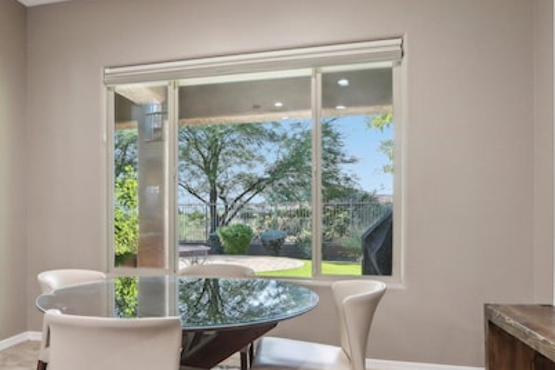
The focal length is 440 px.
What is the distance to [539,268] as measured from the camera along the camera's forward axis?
2.99 metres

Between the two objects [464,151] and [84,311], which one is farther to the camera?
[464,151]

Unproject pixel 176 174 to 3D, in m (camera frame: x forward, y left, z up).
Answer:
(3.58, 0.86, 0.08)

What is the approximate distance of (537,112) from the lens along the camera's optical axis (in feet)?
10.1

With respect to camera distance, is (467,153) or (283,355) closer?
(283,355)

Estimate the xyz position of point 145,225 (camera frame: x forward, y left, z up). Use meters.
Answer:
(3.61, 1.14, -0.35)

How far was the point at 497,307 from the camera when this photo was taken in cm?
265

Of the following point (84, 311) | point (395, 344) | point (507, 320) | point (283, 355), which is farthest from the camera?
point (395, 344)

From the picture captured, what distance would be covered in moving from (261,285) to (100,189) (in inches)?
76.7

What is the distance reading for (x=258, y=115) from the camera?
11.7 ft

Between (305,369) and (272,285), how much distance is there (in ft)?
1.73

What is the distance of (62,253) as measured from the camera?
3.50 metres

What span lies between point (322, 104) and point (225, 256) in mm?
1421

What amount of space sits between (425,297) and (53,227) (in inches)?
118

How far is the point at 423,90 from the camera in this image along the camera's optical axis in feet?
10.5

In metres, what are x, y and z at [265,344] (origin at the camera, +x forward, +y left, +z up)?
(2.11, 0.06, -0.79)

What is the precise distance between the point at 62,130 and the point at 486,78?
3.25 metres

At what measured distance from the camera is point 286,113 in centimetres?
352

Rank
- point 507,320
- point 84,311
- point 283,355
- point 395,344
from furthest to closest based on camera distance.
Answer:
point 395,344
point 507,320
point 283,355
point 84,311

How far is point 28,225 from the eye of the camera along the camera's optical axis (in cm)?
355

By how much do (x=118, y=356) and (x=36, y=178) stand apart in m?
2.90

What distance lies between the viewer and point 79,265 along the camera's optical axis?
3.47 m

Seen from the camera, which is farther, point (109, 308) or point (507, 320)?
point (507, 320)
